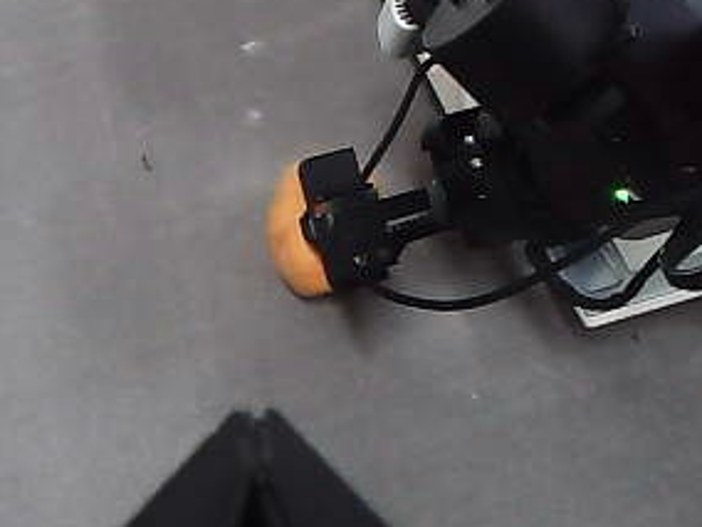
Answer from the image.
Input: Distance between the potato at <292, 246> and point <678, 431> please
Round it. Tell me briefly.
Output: Somewhere around 21 centimeters.
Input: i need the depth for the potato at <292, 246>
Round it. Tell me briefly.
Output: Depth: 59 centimeters.
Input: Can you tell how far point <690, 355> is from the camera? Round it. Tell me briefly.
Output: Roughly 56 centimeters.
